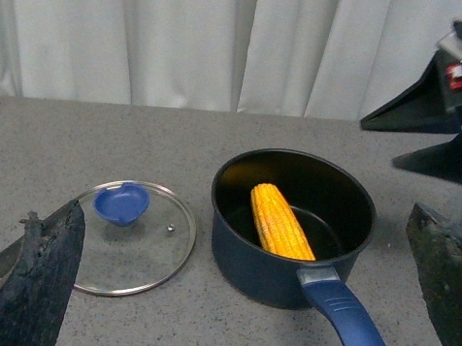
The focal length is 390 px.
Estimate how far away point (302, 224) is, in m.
0.481
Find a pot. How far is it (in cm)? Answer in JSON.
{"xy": [334, 209], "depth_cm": 45.9}
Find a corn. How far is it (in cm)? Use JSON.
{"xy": [281, 235], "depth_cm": 38.9}
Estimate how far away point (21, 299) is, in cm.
7.1
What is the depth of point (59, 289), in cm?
8.5
